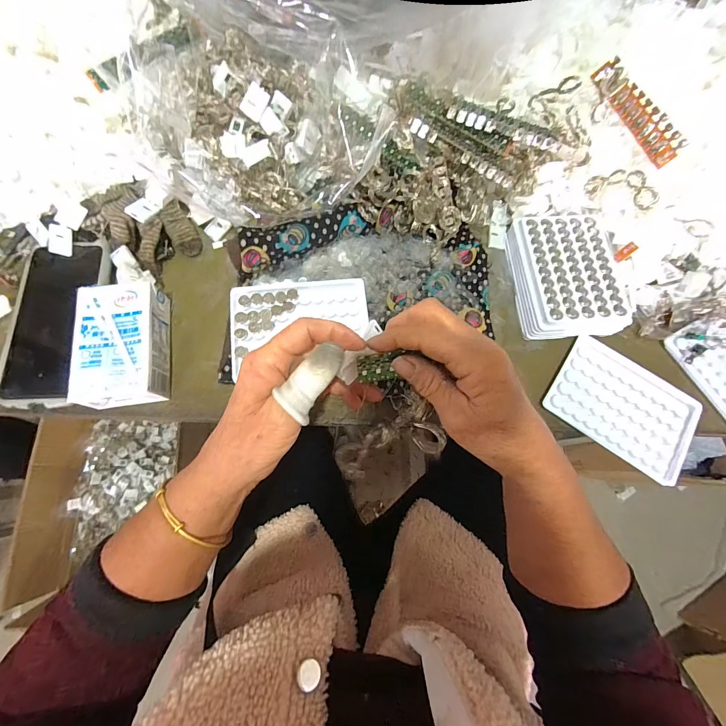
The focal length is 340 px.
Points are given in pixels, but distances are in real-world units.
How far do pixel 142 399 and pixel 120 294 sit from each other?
0.098m

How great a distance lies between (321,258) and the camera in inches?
14.51

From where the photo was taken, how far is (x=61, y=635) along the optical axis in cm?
21.7

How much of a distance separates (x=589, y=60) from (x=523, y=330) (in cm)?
31.2

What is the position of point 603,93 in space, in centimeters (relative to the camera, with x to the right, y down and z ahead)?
(23.1, -25.9, 33.0)

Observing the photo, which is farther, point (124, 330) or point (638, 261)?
point (638, 261)

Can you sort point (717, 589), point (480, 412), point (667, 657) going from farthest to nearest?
point (717, 589), point (667, 657), point (480, 412)

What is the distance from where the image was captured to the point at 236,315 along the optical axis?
32.9cm

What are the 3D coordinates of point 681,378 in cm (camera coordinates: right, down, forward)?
(33.1, 1.6, 35.8)

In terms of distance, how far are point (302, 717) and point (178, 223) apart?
1.411ft

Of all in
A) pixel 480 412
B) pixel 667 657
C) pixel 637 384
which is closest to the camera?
pixel 480 412

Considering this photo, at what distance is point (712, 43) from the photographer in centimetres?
36.2

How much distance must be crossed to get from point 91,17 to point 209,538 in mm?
576

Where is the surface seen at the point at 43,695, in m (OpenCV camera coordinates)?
(-0.190, 0.198, 0.205)

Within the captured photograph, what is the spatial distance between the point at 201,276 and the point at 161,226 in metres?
0.063

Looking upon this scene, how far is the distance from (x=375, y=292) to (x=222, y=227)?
0.614 ft

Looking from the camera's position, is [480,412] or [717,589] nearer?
[480,412]

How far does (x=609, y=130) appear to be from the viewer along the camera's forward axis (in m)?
0.357

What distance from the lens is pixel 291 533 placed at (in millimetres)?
417

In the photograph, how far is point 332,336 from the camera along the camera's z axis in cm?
24.0

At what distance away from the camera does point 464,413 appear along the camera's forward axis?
0.215 meters

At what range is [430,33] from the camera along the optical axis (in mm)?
402
